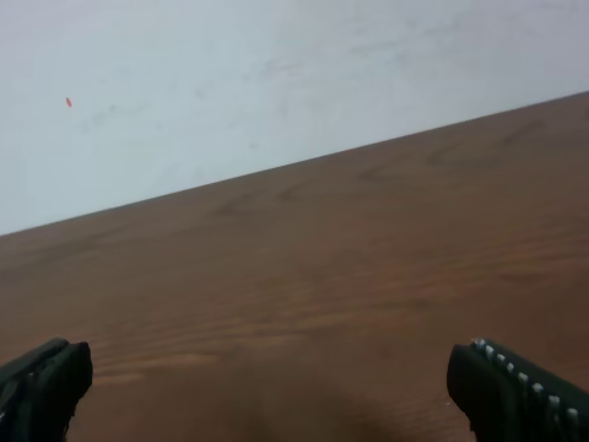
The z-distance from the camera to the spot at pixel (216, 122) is 570 millimeters.
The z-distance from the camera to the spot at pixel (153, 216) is 550 millimeters.
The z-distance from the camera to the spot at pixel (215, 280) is 403 millimeters.
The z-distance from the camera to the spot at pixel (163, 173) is 590 millimeters.
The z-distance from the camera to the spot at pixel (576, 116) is 583 millimeters.
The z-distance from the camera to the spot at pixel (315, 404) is 270 millimeters.
